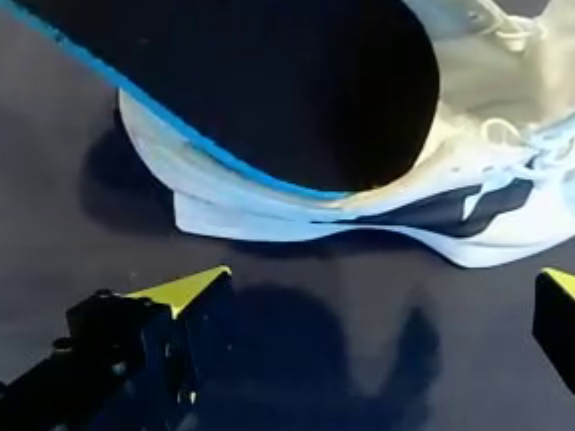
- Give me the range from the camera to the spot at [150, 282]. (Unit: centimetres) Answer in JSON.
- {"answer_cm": 22.1}
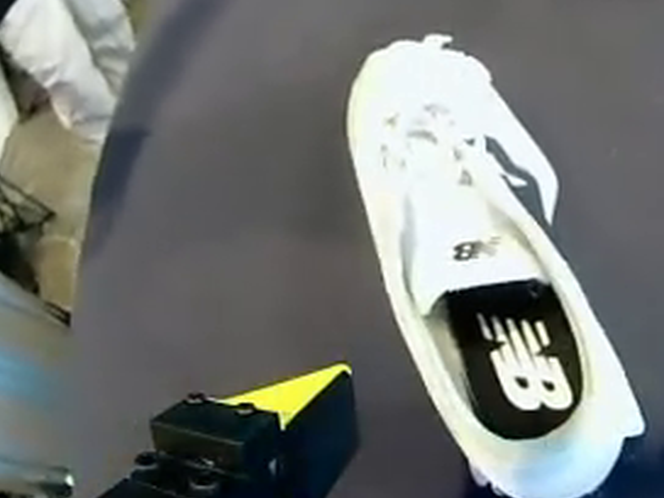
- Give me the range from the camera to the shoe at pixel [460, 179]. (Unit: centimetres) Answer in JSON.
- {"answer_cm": 22.1}
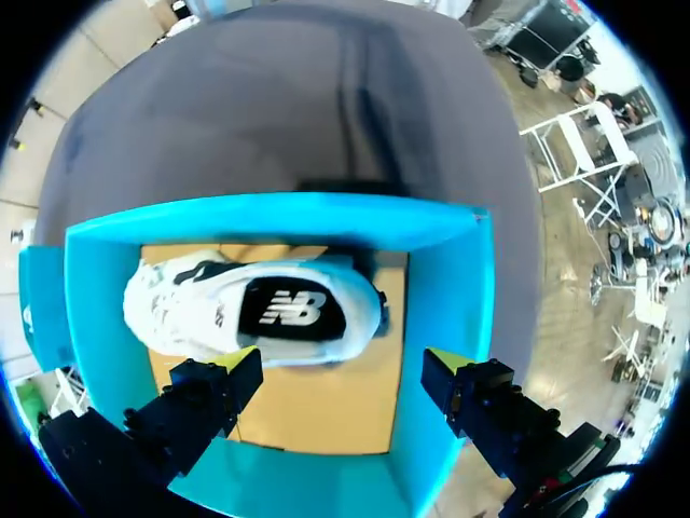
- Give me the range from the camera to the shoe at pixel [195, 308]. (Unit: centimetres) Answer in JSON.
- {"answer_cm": 13.2}
